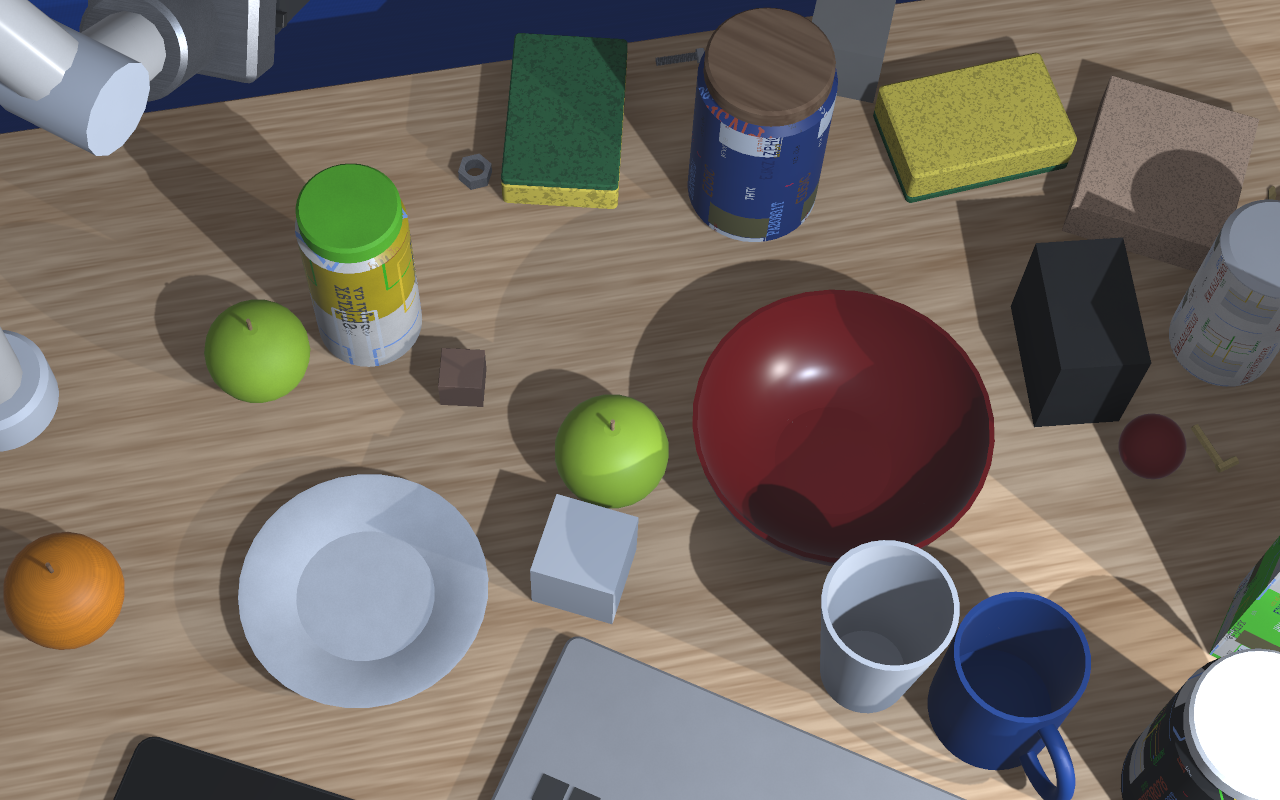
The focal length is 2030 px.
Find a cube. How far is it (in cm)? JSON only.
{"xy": [856, 42], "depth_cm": 131.1}
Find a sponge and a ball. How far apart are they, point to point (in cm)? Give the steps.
Sponge: at (564, 121), depth ≈ 130.3 cm
Ball: at (1152, 446), depth ≈ 120.4 cm
Gap across the image ≈ 40.9 cm
Depth gap = 130.3 - 120.4 = 9.9 cm
Straight-line distance = sqrt(gap across the image^2 + depth gap^2) = sqrt(40.9^2 + 9.9^2) = 42.1 cm
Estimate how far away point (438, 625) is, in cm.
117.4
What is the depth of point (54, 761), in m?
1.141
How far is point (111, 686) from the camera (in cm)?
116.1
